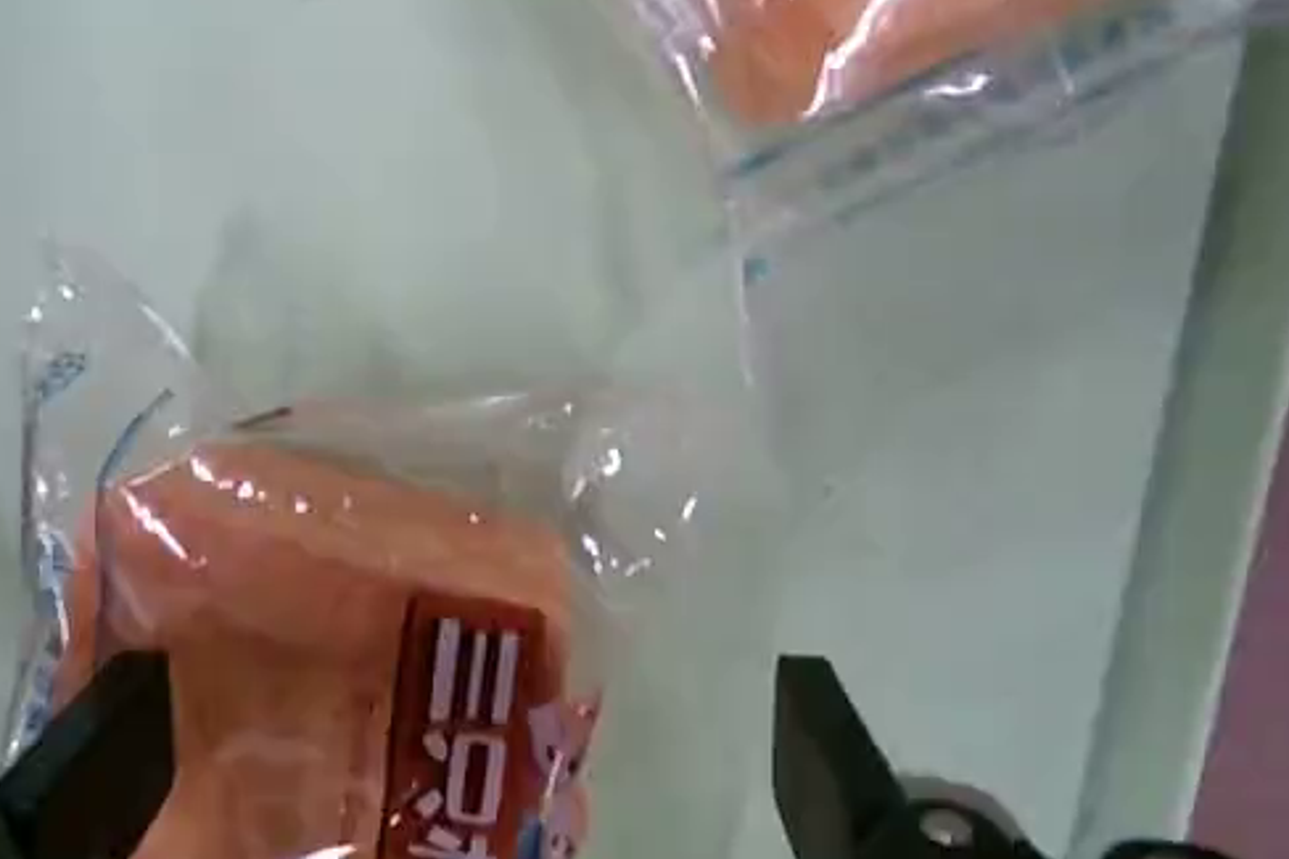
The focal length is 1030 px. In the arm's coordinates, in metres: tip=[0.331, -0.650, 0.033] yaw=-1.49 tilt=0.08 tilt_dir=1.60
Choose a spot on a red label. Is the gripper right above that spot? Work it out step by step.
Red label: pixel (460, 786)
Going straight down, the gripper lands at: (478, 669)
Error right in the picture ≈ -0.001 m
Error up in the picture ≈ -0.008 m
Picture right, in the arm's axes = (cos(yaw), sin(yaw)) = (cos(-1.49), sin(-1.49)) = (0.081, -0.997)
Picture up, in the arm's axes = (-sin(yaw), cos(yaw)) = (0.997, 0.081)
Move = error right * picture right + error up * picture up = -0.001 * (0.081, -0.997) + (-0.008) * (0.997, 0.081) = (-0.008, 0.000) m
New position = tip + move = (0.331, -0.650) + (-0.008, 0.000) = (0.323, -0.650) m
Length of the move = sqrt((-0.008)^2 + 0.000^2) = 0.008 m
Lined up (within 0.02 m)? 0.008 < 0.02, so yes
